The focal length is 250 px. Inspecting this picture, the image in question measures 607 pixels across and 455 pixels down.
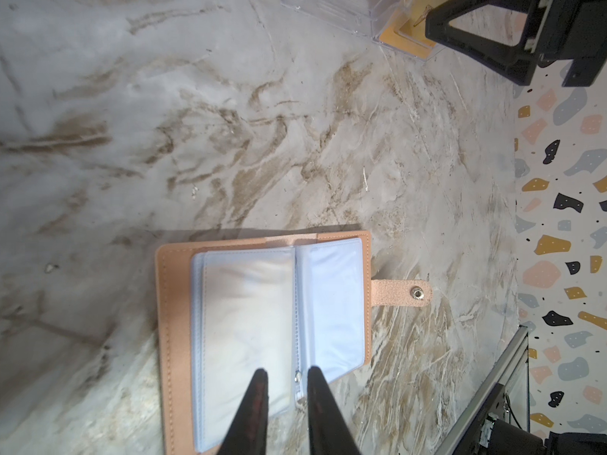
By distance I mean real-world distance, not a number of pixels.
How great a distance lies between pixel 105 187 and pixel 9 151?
0.030 m

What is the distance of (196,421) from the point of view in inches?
4.72

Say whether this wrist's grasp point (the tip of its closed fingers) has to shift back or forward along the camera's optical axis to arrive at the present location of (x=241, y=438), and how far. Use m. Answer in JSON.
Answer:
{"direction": "back", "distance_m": 0.031}

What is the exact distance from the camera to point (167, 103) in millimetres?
123

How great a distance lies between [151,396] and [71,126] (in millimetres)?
117

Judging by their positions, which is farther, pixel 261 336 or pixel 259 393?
pixel 261 336

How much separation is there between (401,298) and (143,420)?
19.7cm

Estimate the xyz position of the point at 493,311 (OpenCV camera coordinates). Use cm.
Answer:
(32.4, 13.5, 45.5)

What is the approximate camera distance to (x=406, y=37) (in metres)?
0.246

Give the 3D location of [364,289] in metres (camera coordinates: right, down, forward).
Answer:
(0.048, 0.047, 0.209)

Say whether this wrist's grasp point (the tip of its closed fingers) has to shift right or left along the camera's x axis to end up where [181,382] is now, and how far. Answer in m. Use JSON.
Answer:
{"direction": "left", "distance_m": 0.053}

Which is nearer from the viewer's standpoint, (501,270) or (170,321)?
(170,321)

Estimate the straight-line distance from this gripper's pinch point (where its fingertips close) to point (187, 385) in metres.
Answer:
0.060

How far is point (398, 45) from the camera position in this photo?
9.88 inches

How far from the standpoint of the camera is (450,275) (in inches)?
13.28

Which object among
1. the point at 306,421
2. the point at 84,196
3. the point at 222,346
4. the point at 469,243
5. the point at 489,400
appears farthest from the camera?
the point at 489,400

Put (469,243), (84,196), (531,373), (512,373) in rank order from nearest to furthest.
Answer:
(84,196), (469,243), (512,373), (531,373)

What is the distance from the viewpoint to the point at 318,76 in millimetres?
190

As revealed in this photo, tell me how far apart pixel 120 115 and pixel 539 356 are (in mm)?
851

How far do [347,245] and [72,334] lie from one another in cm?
16.1

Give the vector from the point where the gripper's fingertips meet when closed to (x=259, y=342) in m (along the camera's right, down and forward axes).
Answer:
(-0.019, 0.007, 0.051)

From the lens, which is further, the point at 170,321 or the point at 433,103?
the point at 433,103

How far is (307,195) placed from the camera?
7.13 inches

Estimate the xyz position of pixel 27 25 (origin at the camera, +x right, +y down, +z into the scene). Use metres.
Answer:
(-0.103, -0.070, 0.092)

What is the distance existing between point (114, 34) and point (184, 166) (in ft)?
0.187

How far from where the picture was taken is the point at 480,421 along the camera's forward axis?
38.4 centimetres

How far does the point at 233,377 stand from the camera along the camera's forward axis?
133 millimetres
